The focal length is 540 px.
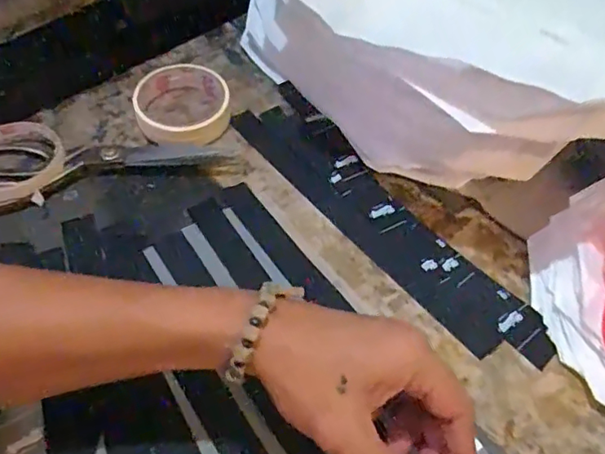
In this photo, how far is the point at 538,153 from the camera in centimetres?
45.9

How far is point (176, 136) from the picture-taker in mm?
489

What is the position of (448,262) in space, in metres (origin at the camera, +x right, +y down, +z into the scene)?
(0.118, 0.029, 0.433)

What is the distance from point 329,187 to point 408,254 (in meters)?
0.095

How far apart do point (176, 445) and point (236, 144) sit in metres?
0.274

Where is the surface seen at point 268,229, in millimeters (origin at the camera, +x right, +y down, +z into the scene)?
(-29, 2, 454)

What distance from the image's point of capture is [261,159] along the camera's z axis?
0.506 meters

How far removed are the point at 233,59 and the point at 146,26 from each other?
120 mm

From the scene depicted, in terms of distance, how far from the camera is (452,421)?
11.12 inches

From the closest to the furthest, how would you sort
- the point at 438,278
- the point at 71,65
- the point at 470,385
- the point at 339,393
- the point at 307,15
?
1. the point at 339,393
2. the point at 470,385
3. the point at 438,278
4. the point at 307,15
5. the point at 71,65

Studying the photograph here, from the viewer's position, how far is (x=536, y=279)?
42.2 centimetres

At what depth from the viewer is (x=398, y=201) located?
1.536ft

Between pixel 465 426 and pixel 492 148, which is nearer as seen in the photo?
pixel 465 426

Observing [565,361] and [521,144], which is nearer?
[565,361]

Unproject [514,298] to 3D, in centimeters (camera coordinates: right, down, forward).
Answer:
(16.3, 5.5, 41.4)

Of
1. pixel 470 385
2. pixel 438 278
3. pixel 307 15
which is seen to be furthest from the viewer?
pixel 307 15

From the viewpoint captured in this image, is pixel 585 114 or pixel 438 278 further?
pixel 438 278

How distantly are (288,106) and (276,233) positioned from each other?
15.6 centimetres

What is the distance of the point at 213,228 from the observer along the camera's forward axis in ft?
1.489

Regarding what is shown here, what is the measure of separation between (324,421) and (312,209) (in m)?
0.236

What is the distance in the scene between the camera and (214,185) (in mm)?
470

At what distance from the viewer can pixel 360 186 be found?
48.0 cm

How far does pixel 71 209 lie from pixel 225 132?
15.4cm
